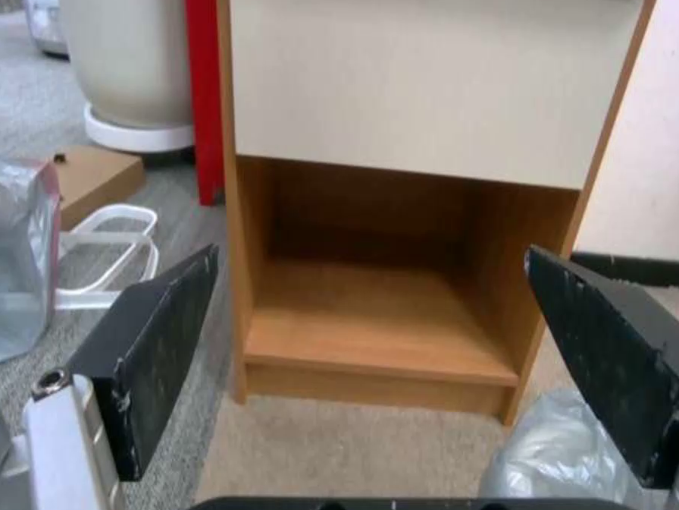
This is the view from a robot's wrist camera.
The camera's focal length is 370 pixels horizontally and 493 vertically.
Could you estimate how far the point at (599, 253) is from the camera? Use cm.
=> 82.9
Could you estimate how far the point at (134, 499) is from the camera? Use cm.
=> 41.6
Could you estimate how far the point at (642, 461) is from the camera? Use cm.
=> 7.6
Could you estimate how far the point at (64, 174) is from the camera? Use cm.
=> 83.6
